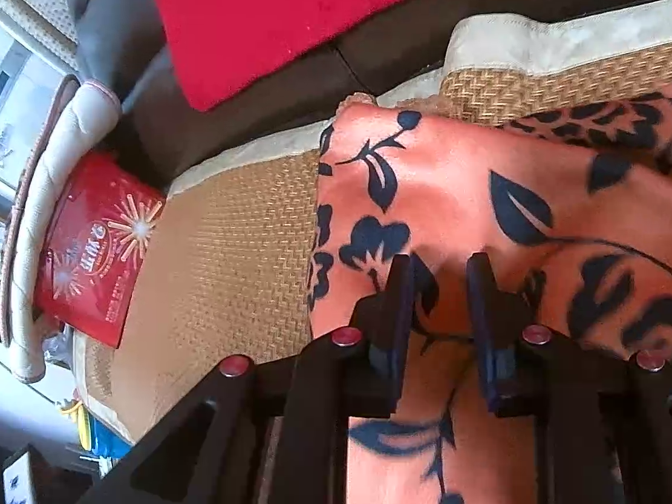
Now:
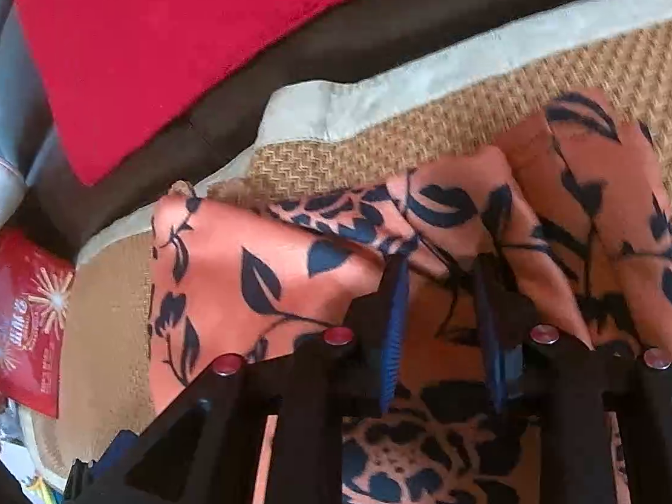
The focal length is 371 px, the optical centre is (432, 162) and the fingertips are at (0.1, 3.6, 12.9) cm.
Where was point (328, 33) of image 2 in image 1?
out of view
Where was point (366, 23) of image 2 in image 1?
out of view
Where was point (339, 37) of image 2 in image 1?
out of view
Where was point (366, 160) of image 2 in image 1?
[582, 94]
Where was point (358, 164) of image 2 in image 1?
[573, 98]
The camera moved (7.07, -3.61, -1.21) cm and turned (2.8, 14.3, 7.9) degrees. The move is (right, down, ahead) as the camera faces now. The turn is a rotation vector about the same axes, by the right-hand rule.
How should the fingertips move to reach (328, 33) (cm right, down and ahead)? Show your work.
Same point in image 1: out of view, so can't triangulate
Estimated depth ~ 28.6 cm
Right of the camera ~ -8.6 cm
Down from the camera ~ -10.7 cm
Offset = (right, down, depth) - fingertips = (-8.6, -10.7, 28.6) - (0.1, 3.6, 12.9) = (-8.7, -14.3, 15.7) cm
Between the fingers? no
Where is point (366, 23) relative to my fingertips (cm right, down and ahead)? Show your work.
Same point in image 1: out of view, so can't triangulate
Estimated depth ~ 28.0 cm
Right of the camera ~ -5.3 cm
Down from the camera ~ -11.1 cm
Offset = (right, down, depth) - fingertips = (-5.3, -11.1, 28.0) - (0.1, 3.6, 12.9) = (-5.4, -14.7, 15.1) cm
Between the fingers? no
